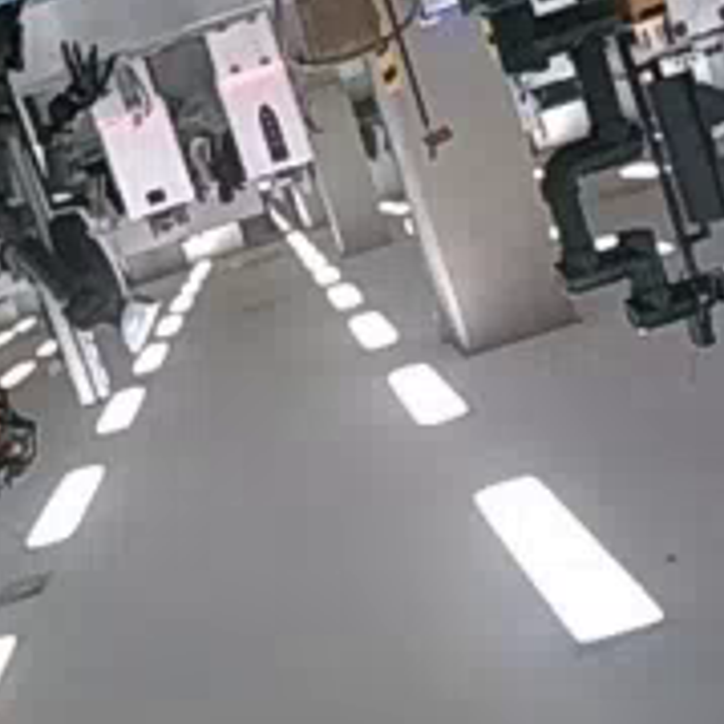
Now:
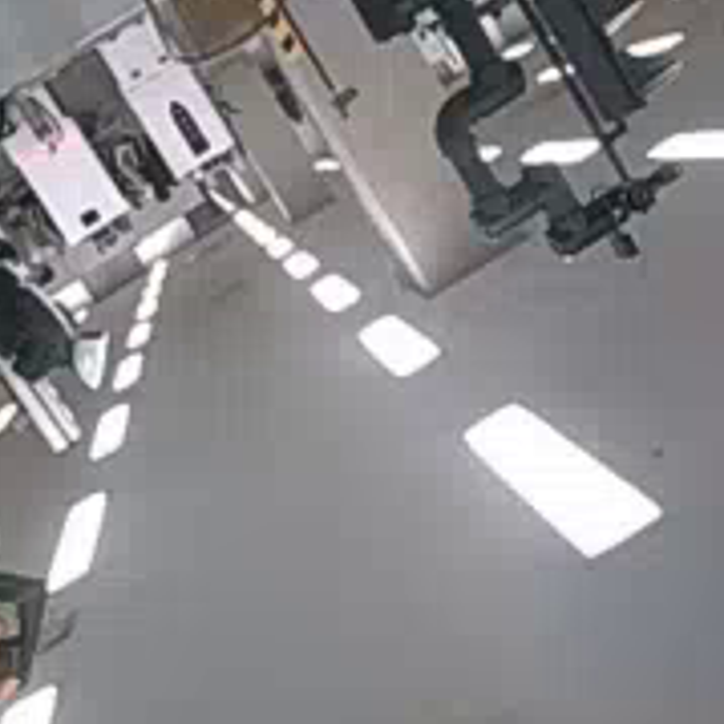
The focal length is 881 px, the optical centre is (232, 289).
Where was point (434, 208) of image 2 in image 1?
[497, 268]
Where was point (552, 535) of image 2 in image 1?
[546, 614]
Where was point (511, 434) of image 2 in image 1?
[524, 506]
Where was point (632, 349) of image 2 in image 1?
[665, 453]
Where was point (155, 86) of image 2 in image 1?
[250, 86]
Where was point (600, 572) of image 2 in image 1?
[589, 662]
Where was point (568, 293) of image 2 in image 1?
[613, 379]
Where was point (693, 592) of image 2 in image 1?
[679, 703]
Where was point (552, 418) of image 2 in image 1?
[567, 500]
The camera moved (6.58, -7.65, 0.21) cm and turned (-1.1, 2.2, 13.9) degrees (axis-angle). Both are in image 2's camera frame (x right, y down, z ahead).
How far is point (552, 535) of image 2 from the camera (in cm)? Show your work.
Match in image 1: (546, 614)
Lens distortion: small
Without the rotation = (546, 614) rotated by (1.1, -2.2, -13.9) degrees = (572, 512)
Parallax in y = 512 - 535 = -23 px
Pixels from centre = 512 - 289 = 223 px
Depth = (focal length * move down - pixels from centre * move ahead) / parallax = (881 * (-7.65) - 223 * 0.21) / (-23) = (-6739.65 - 46.83) / (-23) = -6786.48 / (-23) = 295.1 cm
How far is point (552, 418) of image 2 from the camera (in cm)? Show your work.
Match in image 1: (567, 500)
Lens distortion: small
Without the rotation = (567, 500) rotated by (1.1, -2.2, -13.9) degrees = (566, 399)
Parallax in y = 399 - 418 = -19 px
Pixels from centre = 399 - 289 = 110 px
Depth = (focal length * move down - pixels from centre * move ahead) / parallax = (881 * (-7.65) - 110 * 0.21) / (-19) = (-6739.65 - 23.1) / (-19) = -6762.75 / (-19) = 355.9 cm
